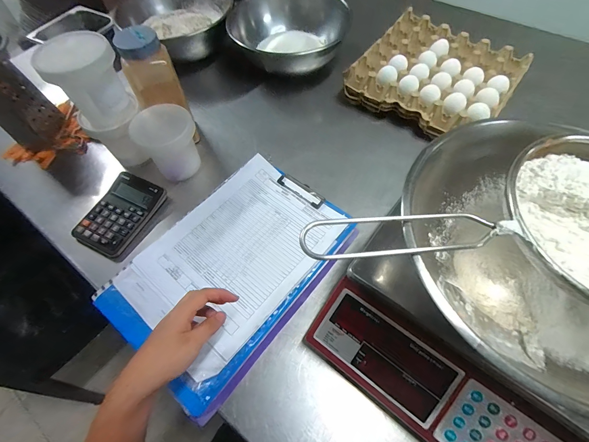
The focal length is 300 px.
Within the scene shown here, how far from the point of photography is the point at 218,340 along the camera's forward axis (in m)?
0.406

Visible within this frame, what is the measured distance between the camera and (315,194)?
1.766ft

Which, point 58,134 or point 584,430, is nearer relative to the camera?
point 584,430

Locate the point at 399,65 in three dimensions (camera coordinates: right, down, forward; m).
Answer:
(0.222, -0.330, 0.634)

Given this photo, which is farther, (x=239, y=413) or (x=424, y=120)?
(x=424, y=120)

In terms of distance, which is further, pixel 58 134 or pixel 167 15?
pixel 167 15

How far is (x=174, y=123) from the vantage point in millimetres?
497

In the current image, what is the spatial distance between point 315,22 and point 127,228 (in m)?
0.664

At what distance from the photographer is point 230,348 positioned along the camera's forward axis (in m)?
0.402

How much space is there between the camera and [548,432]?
0.994ft

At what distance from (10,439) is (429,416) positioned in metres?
1.451

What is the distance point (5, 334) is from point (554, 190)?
49.39 inches

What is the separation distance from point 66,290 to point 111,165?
1.911ft

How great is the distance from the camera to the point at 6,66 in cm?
55.3

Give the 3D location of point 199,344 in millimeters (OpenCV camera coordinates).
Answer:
(-99, 130, 314)

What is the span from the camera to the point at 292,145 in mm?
633

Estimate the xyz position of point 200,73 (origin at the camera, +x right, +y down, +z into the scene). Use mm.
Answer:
(-242, -380, 770)

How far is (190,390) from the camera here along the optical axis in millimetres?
373

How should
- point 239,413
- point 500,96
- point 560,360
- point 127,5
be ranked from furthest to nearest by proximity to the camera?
point 127,5
point 500,96
point 239,413
point 560,360

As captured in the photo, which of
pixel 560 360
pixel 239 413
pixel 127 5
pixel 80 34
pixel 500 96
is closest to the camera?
pixel 560 360

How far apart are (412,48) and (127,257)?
2.378ft

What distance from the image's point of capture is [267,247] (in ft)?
1.588

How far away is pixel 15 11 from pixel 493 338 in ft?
5.984
